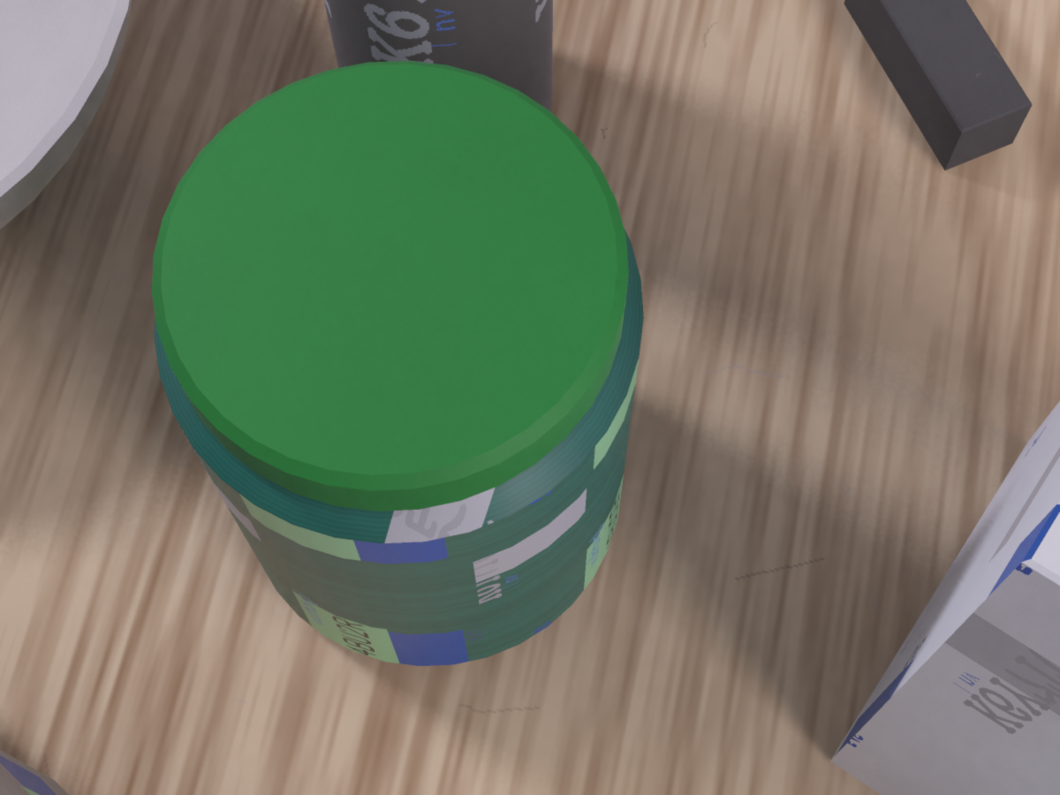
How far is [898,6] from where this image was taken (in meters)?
0.423

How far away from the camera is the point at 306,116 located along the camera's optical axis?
294 mm

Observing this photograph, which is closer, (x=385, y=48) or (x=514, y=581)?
(x=514, y=581)

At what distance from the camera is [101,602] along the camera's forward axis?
1.273 ft

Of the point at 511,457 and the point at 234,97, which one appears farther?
the point at 234,97

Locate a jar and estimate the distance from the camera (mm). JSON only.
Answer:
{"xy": [405, 353], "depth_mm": 277}

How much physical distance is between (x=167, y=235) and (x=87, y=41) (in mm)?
154

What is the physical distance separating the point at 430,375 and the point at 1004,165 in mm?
214

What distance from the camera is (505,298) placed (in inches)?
11.04

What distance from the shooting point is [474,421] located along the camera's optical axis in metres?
0.272

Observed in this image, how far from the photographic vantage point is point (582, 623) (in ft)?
1.263

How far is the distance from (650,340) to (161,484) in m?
0.124

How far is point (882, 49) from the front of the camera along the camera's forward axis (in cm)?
43.4

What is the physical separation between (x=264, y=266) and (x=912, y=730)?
0.489ft

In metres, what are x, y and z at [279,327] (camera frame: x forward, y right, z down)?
(0.279, -0.042, -0.012)

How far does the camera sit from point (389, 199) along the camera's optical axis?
0.287 meters

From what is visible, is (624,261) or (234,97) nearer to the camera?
(624,261)

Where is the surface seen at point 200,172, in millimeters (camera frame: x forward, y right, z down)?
(290, -57, -39)
